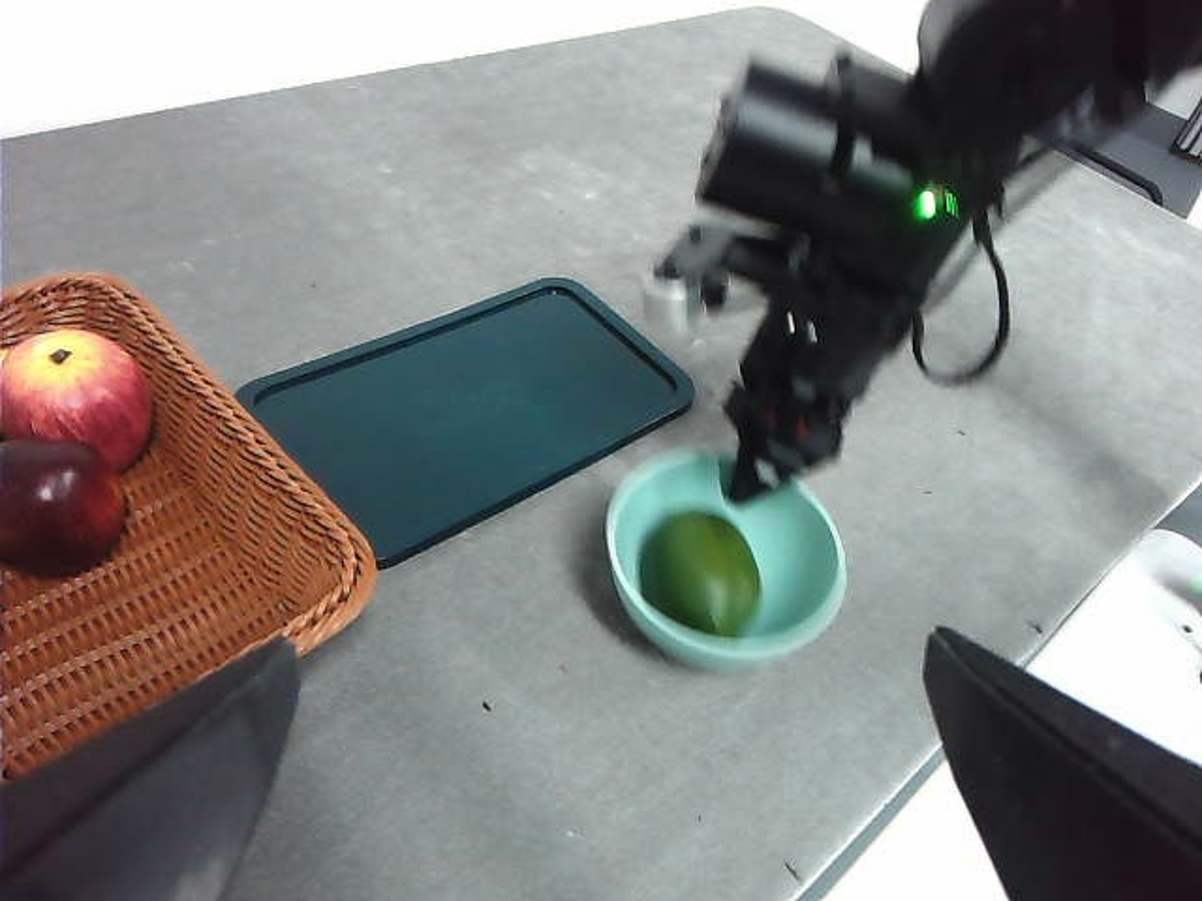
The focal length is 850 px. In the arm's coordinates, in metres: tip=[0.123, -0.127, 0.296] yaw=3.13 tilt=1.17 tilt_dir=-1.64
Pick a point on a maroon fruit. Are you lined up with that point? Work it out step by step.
Maroon fruit: at (57, 509)
Going straight down, the gripper lands: below the picture
Gap right in the picture ≈ -0.229 m
Gap up in the picture ≈ 0.196 m
Picture right, in the arm's axes = (cos(yaw), sin(yaw)) = (cos(3.13), sin(3.13)) = (-1.000, 0.012)
Picture up, in the arm's axes = (-sin(yaw), cos(yaw)) = (-0.012, -1.000)
Move = gap right · picture right + gap up · picture up = -0.229 · (-1.000, 0.012) + 0.196 · (-0.012, -1.000) = (0.227, -0.199) m
New position = tip + move = (0.123, -0.127) + (0.227, -0.199) = (0.350, -0.326) m
Length of the move = √(0.227² + (-0.199)²) = 0.302 m
Lined up (within 0.02 m)? 0.302 ≥ 0.02, so no
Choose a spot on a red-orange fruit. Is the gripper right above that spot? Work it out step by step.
Red-orange fruit: at (74, 385)
Going straight down, the gripper lands: below the picture
Gap right in the picture ≈ -0.243 m
Gap up in the picture ≈ 0.258 m
Picture right, in the arm's axes = (cos(yaw), sin(yaw)) = (cos(3.13), sin(3.13)) = (-1.000, 0.012)
Picture up, in the arm's axes = (-sin(yaw), cos(yaw)) = (-0.012, -1.000)
Move = gap right · picture right + gap up · picture up = -0.243 · (-1.000, 0.012) + 0.258 · (-0.012, -1.000) = (0.240, -0.261) m
New position = tip + move = (0.123, -0.127) + (0.240, -0.261) = (0.363, -0.388) m
Length of the move = √(0.240² + (-0.261)²) = 0.355 m
Lined up (within 0.02 m)? 0.355 ≥ 0.02, so no
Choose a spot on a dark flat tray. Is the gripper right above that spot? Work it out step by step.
Dark flat tray: at (472, 402)
Going straight down, the gripper lands: below the picture
Gap right in the picture ≈ -0.061 m
Gap up in the picture ≈ 0.355 m
Picture right, in the arm's axes = (cos(yaw), sin(yaw)) = (cos(3.13), sin(3.13)) = (-1.000, 0.012)
Picture up, in the arm's axes = (-sin(yaw), cos(yaw)) = (-0.012, -1.000)
Move = gap right · picture right + gap up · picture up = -0.061 · (-1.000, 0.012) + 0.355 · (-0.012, -1.000) = (0.057, -0.356) m
New position = tip + move = (0.123, -0.127) + (0.057, -0.356) = (0.180, -0.483) m
Length of the move = √(0.057² + (-0.356)²) = 0.361 m
Lined up (within 0.02 m)? 0.361 ≥ 0.02, so no
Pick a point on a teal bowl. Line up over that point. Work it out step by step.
Teal bowl: at (812, 565)
Going straight down, the gripper lands: below the picture
Gap right in the picture ≈ 0.133 m
Gap up in the picture ≈ 0.216 m
Picture right, in the arm's axes = (cos(yaw), sin(yaw)) = (cos(3.13), sin(3.13)) = (-1.000, 0.012)
Picture up, in the arm's axes = (-sin(yaw), cos(yaw)) = (-0.012, -1.000)
Move = gap right · picture right + gap up · picture up = 0.133 · (-1.000, 0.012) + 0.216 · (-0.012, -1.000) = (-0.136, -0.214) m
New position = tip + move = (0.123, -0.127) + (-0.136, -0.214) = (-0.013, -0.341) m
Length of the move = √((-0.136)² + (-0.214)²) = 0.254 m
Already lined up (within 0.02 m)? 0.254 ≥ 0.02, so no
